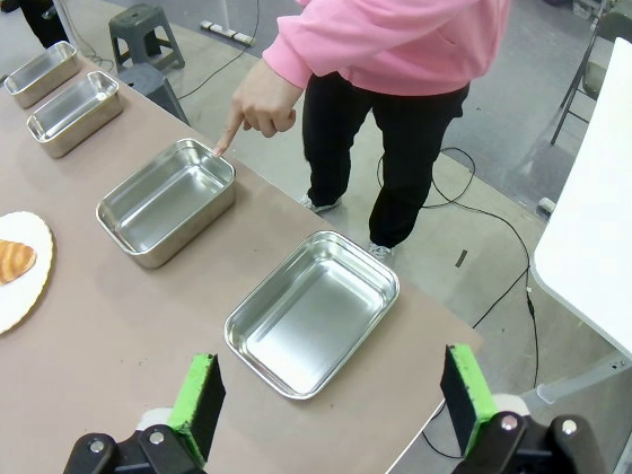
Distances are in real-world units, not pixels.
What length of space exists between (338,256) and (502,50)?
258.5 cm

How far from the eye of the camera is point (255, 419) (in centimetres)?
41.8

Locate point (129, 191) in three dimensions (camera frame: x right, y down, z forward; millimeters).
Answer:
(-268, -67, 541)

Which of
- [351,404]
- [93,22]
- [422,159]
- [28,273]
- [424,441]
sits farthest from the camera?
[93,22]

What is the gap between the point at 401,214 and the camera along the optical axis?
49.29 inches

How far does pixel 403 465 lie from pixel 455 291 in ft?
2.185

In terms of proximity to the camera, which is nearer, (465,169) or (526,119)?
(465,169)

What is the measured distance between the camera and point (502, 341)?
1.358 m

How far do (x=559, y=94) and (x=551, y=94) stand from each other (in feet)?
0.249

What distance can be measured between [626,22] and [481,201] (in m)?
1.309

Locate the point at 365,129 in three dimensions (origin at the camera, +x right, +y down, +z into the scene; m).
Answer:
(0.241, -0.530, 1.941)

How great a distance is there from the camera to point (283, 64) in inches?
19.07

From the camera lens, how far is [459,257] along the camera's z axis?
1546 mm

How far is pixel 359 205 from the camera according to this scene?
5.556 ft

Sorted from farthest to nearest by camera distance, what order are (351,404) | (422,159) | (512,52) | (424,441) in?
(512,52)
(424,441)
(422,159)
(351,404)

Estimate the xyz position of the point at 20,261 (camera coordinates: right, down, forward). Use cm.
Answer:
(-44.2, 3.3, 49.7)

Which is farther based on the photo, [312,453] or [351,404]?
[351,404]

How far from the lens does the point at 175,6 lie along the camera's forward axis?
8.933 ft

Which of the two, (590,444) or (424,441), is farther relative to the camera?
(424,441)

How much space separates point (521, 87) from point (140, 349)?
2473 millimetres

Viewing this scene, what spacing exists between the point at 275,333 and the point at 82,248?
0.321 meters

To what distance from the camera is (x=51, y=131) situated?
671mm

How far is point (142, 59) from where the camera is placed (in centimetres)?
202.9
